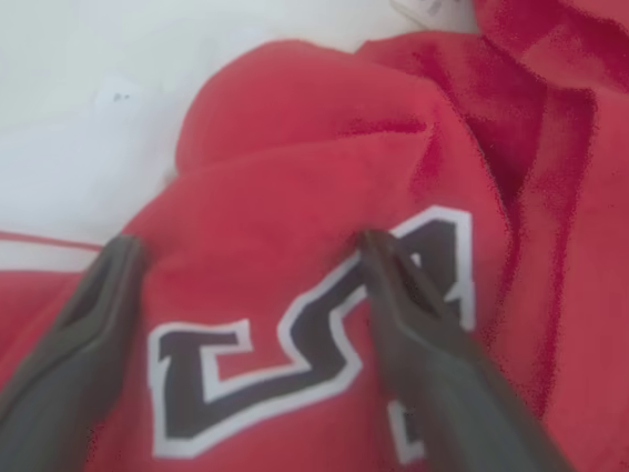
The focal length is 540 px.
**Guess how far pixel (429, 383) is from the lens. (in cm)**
7.6 centimetres

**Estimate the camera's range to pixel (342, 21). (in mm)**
159 millimetres

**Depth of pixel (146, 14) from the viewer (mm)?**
151 millimetres

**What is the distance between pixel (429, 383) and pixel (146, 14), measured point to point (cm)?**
13.0 centimetres

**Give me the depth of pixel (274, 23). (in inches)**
6.2 inches

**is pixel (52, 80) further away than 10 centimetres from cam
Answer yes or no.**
yes

